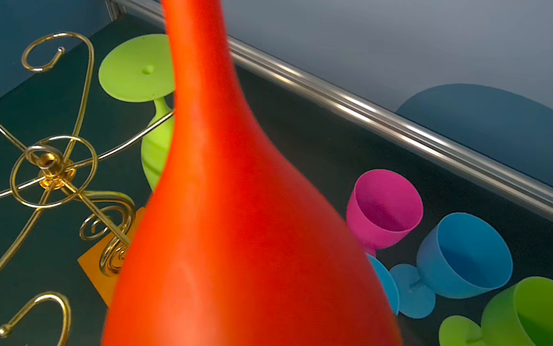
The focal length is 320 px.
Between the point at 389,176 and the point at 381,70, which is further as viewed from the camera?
the point at 381,70

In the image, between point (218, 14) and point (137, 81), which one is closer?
point (218, 14)

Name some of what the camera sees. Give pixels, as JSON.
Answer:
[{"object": "red wine glass", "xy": [235, 282]}, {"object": "pink glass", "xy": [382, 208]}, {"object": "green wine glass", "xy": [155, 149]}]

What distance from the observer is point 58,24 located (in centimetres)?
72.8

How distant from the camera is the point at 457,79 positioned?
0.545 metres

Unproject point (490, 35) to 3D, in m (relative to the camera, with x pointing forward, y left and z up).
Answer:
(0.476, -0.305, 0.187)

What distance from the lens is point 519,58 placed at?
1.578 ft

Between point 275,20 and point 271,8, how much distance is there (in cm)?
2.3

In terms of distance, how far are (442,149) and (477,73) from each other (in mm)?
135

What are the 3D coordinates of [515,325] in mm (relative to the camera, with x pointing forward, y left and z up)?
(365, -243, -146)

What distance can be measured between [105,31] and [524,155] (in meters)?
0.947

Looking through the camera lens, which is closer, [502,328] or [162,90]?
[162,90]

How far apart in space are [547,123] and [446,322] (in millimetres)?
326

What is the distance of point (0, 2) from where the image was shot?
60.3cm

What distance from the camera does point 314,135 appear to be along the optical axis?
670mm

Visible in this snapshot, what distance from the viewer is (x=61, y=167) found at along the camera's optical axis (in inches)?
8.48

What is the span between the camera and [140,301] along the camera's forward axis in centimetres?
6.2

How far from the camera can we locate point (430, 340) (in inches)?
19.65
